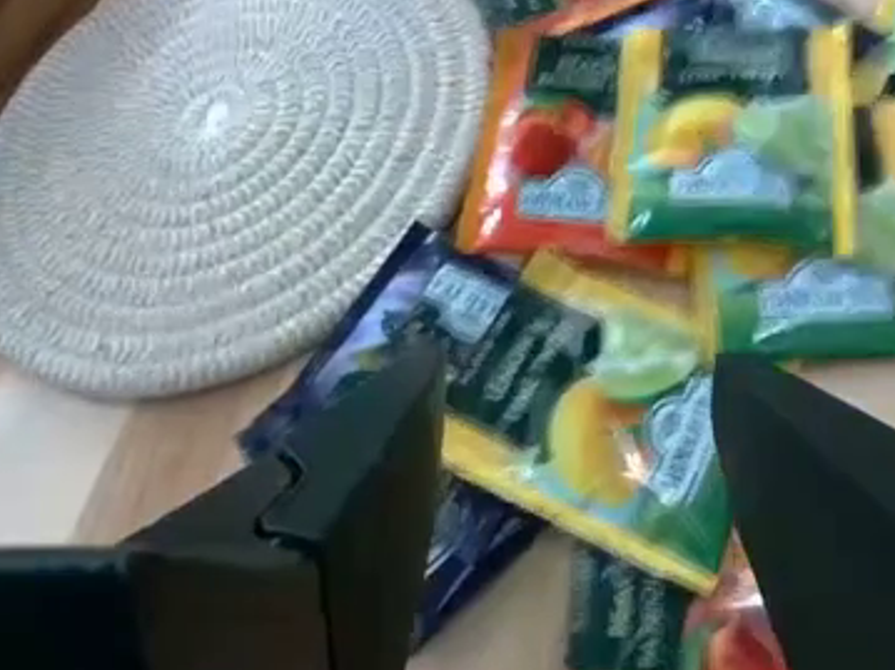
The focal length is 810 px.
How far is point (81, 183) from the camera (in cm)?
28.4
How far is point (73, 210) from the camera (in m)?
0.278
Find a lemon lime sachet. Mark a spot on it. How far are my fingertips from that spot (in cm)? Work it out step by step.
Where the fingertips would meet: pixel (594, 390), depth: about 11.0 cm
Lemon lime sachet: pixel (582, 417), depth: about 20.1 cm
Ahead = object depth - fingertip depth = 20.1 - 11.0 = 9.1 cm
Right of the fingertips: about 0.6 cm
Down from the fingertips: about 2.3 cm
Straight-line distance = sqrt(ahead^2 + right^2 + down^2) = sqrt(9.1^2 + 0.6^2 + 2.3^2) = 9.4 cm
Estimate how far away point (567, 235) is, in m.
0.229
